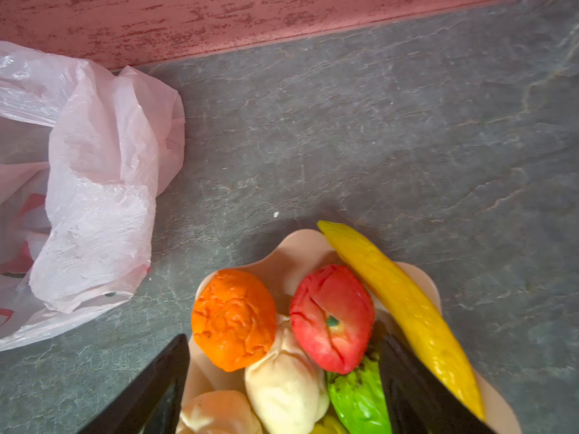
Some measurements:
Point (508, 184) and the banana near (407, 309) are 0.206 m apart.
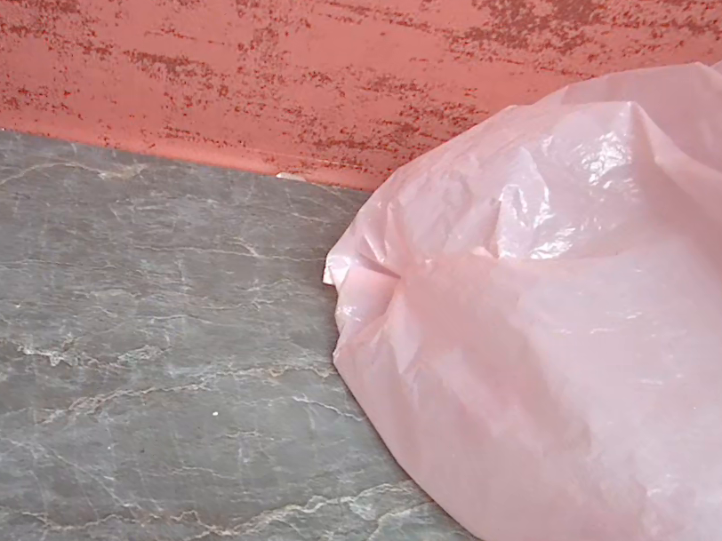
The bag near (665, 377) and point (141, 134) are 0.351 m apart.
